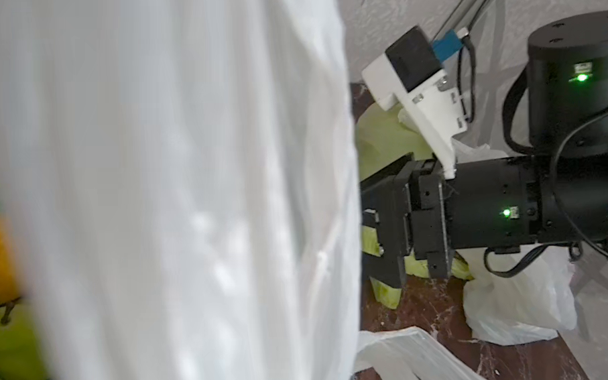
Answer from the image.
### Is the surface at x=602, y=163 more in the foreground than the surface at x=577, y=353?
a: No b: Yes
b

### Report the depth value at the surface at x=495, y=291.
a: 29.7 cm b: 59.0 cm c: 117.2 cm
b

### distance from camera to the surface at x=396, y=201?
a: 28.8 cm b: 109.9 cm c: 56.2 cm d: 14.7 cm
a

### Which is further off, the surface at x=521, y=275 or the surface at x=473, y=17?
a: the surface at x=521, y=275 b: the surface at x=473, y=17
b

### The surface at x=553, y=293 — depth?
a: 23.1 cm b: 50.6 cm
b

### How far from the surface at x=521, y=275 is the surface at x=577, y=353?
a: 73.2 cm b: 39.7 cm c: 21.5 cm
b

